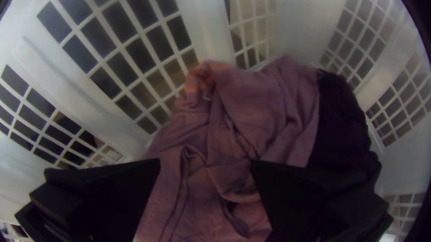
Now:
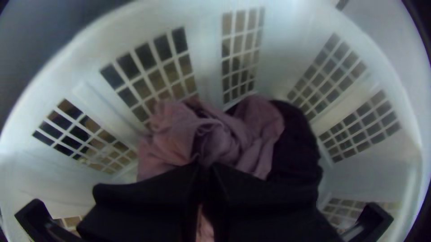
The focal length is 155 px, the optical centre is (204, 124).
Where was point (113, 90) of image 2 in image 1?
[60, 42]
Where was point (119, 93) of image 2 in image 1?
[68, 46]
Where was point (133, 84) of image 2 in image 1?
[86, 28]
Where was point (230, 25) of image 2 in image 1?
out of view
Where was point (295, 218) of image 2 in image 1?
on the gripper
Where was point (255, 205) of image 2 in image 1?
on the gripper
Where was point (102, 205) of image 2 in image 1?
on the gripper
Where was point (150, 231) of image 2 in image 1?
on the gripper
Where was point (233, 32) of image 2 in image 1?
out of view
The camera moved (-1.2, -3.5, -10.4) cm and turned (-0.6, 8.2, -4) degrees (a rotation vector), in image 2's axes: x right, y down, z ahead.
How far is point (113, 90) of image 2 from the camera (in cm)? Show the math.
Match in image 1: (60, 42)
Lens distortion: too large to triangulate
Estimated depth ≈ 15.4 cm
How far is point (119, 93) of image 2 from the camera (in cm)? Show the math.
Match in image 1: (68, 46)
Lens distortion: too large to triangulate
Estimated depth ≈ 16.3 cm
